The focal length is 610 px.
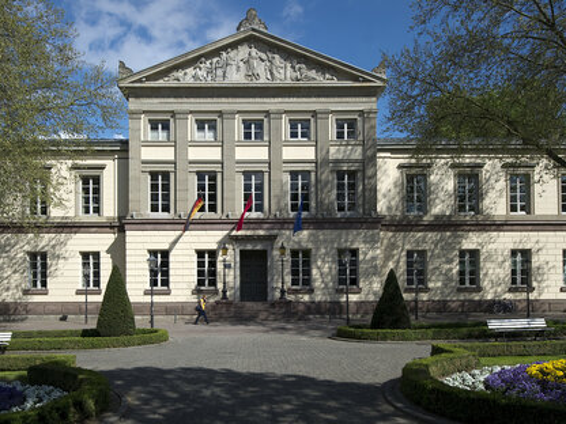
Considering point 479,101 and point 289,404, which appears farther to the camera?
point 479,101

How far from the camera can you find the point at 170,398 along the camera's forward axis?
12131 millimetres

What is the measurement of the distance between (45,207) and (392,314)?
22.2m

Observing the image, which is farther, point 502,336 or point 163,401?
point 502,336

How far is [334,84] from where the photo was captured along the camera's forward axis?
116ft

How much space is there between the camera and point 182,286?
35.0 metres

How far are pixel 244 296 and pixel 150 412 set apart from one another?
24.8 m

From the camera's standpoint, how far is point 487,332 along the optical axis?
23.3 m

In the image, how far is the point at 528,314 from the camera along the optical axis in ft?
112

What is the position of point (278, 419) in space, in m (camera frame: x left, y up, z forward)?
(0.09, -3.51, 10.37)

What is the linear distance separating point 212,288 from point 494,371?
23050 millimetres

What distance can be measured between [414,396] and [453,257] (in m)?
27.1

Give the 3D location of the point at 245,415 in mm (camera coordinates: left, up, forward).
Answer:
(655, -3541, 10644)

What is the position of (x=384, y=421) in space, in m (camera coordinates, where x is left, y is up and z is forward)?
(-1.68, -3.50, 10.30)

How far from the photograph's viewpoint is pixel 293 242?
35050 mm

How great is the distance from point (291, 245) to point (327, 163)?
5111 millimetres

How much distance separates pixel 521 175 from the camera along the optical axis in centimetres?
3831

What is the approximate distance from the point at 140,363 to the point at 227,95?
21.0 metres

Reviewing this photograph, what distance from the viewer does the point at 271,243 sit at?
35.2m

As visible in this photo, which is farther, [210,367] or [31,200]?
[31,200]

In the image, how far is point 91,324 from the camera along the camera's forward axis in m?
32.8

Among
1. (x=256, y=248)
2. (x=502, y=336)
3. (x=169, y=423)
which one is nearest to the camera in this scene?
(x=169, y=423)

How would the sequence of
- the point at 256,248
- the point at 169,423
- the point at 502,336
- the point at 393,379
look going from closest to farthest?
the point at 169,423
the point at 393,379
the point at 502,336
the point at 256,248
